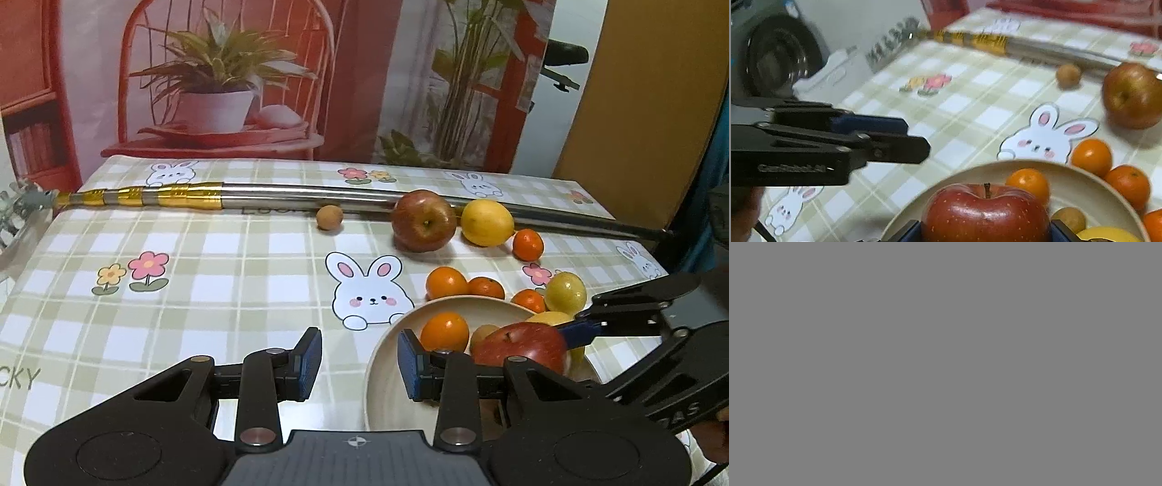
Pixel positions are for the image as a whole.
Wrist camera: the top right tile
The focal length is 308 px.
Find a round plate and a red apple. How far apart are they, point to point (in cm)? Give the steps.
Round plate: at (1117, 195), depth ~ 19.7 cm
Red apple: at (987, 239), depth ~ 10.9 cm
Offset in the image plane ~ 9.0 cm
Depth offset = 19.7 - 10.9 = 8.8 cm
Distance = sqrt(offset in the image plane**2 + depth offset**2) = sqrt(9.0**2 + 8.8**2) = 12.6 cm
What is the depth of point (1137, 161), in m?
0.250
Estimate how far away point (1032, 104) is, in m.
0.343
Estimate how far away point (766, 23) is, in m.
1.015
